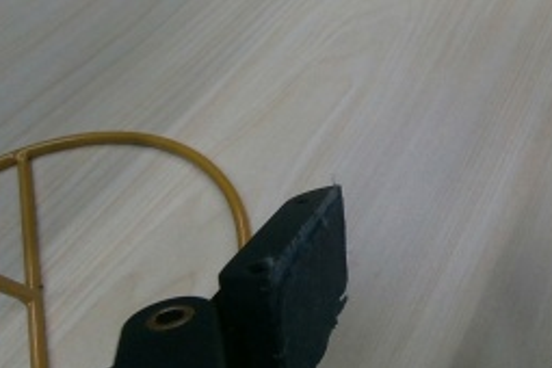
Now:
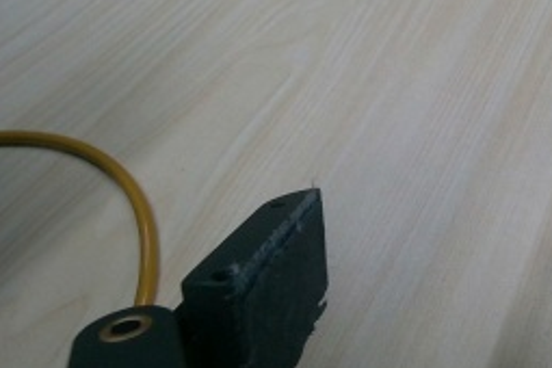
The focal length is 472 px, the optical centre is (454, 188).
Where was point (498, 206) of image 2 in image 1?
[540, 203]
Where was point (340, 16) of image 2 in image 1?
[393, 33]
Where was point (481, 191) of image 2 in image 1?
[525, 190]
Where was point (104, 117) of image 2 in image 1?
[192, 121]
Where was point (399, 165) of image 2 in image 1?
[453, 167]
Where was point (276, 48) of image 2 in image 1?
[337, 62]
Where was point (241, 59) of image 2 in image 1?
[307, 71]
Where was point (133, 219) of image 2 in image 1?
[226, 209]
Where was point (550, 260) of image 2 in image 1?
out of view
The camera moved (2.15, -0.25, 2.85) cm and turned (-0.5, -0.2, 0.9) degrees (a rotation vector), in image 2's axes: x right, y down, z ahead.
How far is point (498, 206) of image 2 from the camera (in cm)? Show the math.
In image 1: (540, 203)
Lens distortion: small
Corrected for the turn = (540, 203) rotated by (0.5, 0.2, -0.9) degrees = (542, 198)
Shift in x = 542 - 498 = 44 px
Pixels from centre = 542 - 454 = 88 px
Depth = (focal length * move right - pixels from centre * move ahead) / shift = (472 * 2.15 - 88 * 2.85) / 44 = (1014.8 - 250.8) / 44 = 764 / 44 = 17.4 cm
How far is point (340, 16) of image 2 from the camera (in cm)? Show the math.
In image 1: (393, 33)
Lens distortion: small
Corrected for the turn = (393, 33) rotated by (0.5, 0.2, -0.9) degrees = (392, 29)
Shift in x = 392 - 340 = 52 px
Pixels from centre = 392 - 454 = -62 px
Depth = (focal length * move right - pixels from centre * move ahead) / shift = (472 * 2.15 - (-62) * 2.85) / 52 = (1014.8 - (-176.7)) / 52 = 1191.5 / 52 = 22.9 cm
